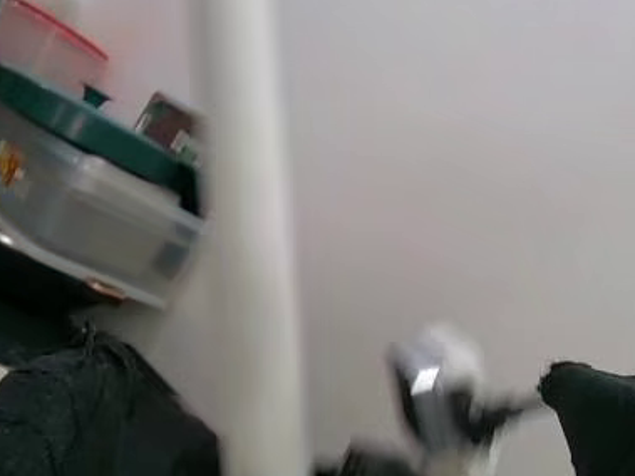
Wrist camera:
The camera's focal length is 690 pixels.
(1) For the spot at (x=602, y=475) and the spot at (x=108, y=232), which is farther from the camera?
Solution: The spot at (x=108, y=232).
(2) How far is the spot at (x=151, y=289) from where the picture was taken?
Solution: 99.8 cm.
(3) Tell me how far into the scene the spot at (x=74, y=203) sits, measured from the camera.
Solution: 87.9 cm.
